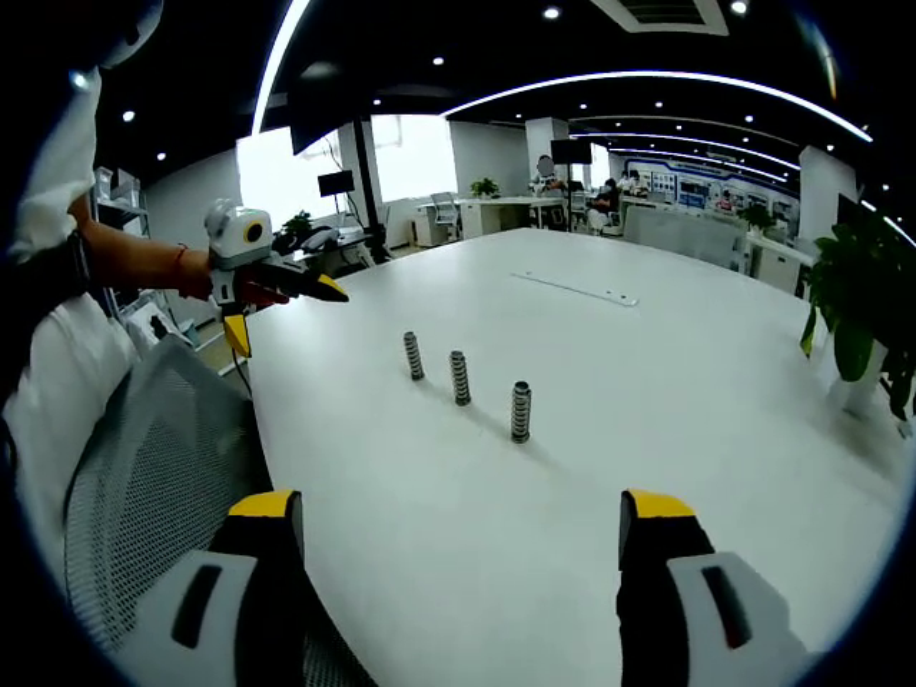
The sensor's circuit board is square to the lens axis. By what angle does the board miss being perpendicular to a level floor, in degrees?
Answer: 29
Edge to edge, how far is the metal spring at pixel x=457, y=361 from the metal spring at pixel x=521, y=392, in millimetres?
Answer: 63
